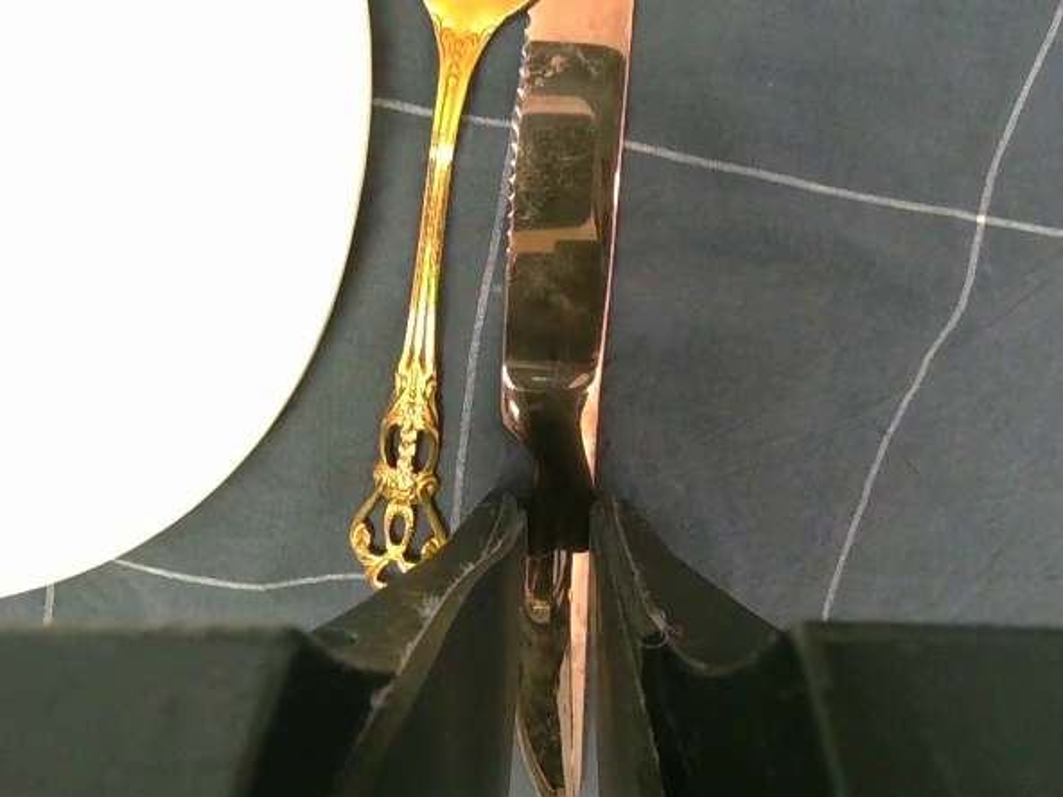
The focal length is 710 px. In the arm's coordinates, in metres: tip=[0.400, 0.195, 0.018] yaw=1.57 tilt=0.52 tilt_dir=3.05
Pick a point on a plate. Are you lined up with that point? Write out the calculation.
Plate: at (185, 139)
Where the gripper would land: (558, 514)
Gap right in the image: about -0.060 m
Gap up in the image: about 0.074 m
Image right, in the arm's axes = (cos(yaw), sin(yaw)) = (cos(1.57), sin(1.57)) = (0.001, 1.000)
Image up, in the arm's axes = (-sin(yaw), cos(yaw)) = (-1.000, 0.001)
Move = gap right * image right + gap up * image up = -0.060 * (0.001, 1.000) + 0.074 * (-1.000, 0.001) = (-0.074, -0.060) m
Target = tip + move = (0.400, 0.195) + (-0.074, -0.060) = (0.326, 0.135) m
Distance to move = sqrt((-0.074)^2 + (-0.060)^2) = 0.095 m
Lined up (within 0.02 m)? 0.095 >= 0.02, so no
